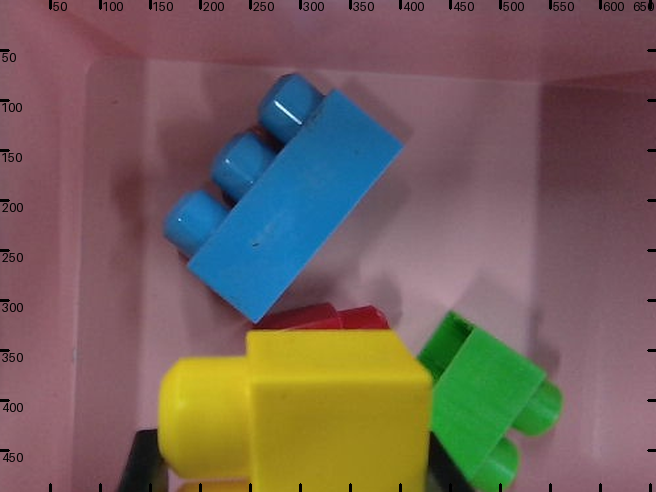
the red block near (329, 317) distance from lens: 10.2 inches
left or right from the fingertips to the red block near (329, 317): Right
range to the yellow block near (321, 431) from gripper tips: 1.6 inches
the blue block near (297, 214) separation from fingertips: 4.4 inches
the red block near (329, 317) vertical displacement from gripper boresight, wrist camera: Up: 0.4 inches
